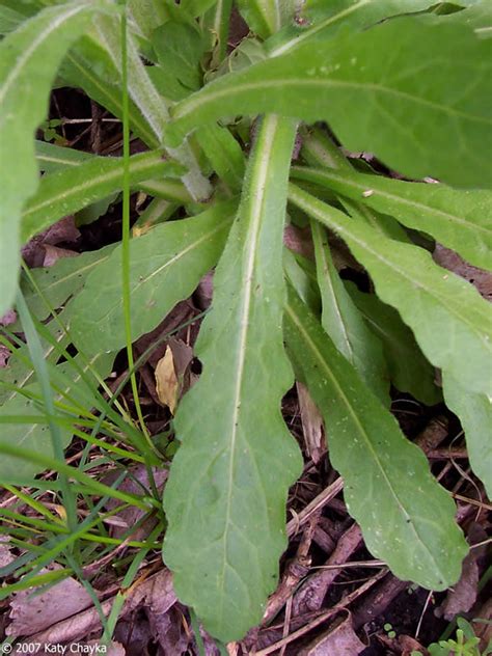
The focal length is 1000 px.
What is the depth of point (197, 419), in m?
0.286
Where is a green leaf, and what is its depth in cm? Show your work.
Pixel: (239, 415)
Endpoints: (214, 635), (272, 116)
Apparent span = sqrt((272 - 214)^2 + (635 - 116)^2) = 522 px
True span: about 14.8 cm
Depth = focal length * true span / apparent span = 1000 * 14.8 / 522 = 28.4 cm
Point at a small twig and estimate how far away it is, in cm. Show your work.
Pixel: (323, 616)
Endpoints: (255, 655), (387, 572)
Apparent span = sqrt((387 - 255)^2 + (655 - 572)^2) = 156 px
True span: about 5.0 cm
Depth = focal length * true span / apparent span = 1000 * 5.0 / 156 = 32.1 cm
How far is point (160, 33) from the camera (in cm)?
29.4
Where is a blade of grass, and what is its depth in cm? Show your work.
Pixel: (48, 402)
Endpoints: (19, 290), (75, 526)
Apparent span = sqrt((75 - 19)^2 + (526 - 290)^2) = 243 px
True span: about 6.8 cm
Depth = focal length * true span / apparent span = 1000 * 6.8 / 243 = 28.0 cm
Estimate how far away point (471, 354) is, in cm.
26.5
